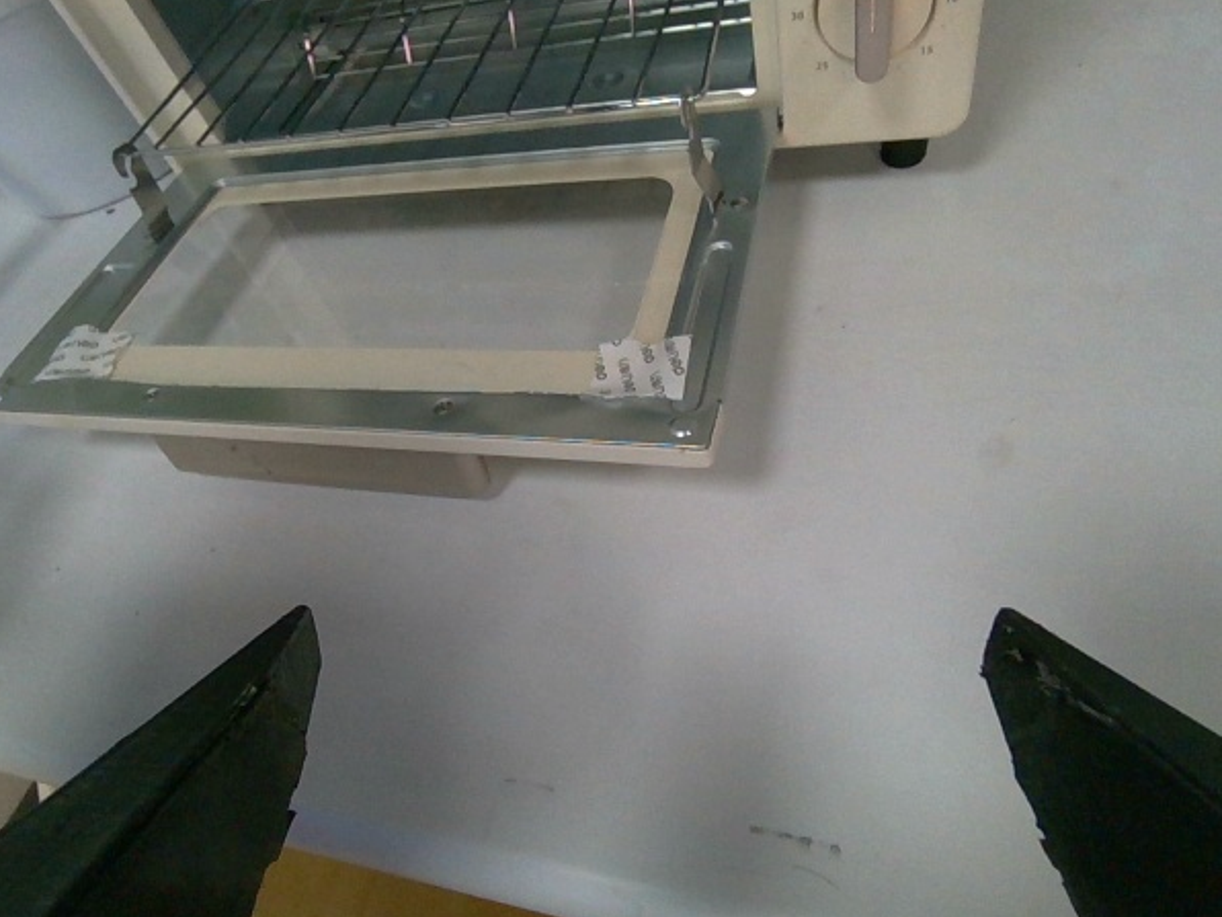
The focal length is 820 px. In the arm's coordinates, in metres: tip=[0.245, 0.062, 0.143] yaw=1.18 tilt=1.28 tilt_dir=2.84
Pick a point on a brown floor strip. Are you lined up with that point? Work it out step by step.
Brown floor strip: at (320, 897)
Spot straight below the gripper: (741, 886)
Offset right in the image ≈ -0.106 m
Offset up in the image ≈ 0.003 m
Image right, in the arm's axes = (cos(yaw), sin(yaw)) = (cos(1.18), sin(1.18)) = (0.381, 0.925)
Image up, in the arm's axes = (-sin(yaw), cos(yaw)) = (-0.925, 0.381)
Move = offset right × image right + offset up × image up = -0.106 × (0.381, 0.925) + 0.003 × (-0.925, 0.381) = (-0.043, -0.097) m
Goal = tip + move = (0.245, 0.062) + (-0.043, -0.097) = (0.202, -0.035) m
Length of the move = √((-0.043)² + (-0.097)²) = 0.106 m
Lined up (within 0.02 m)? 0.106 ≥ 0.02, so no
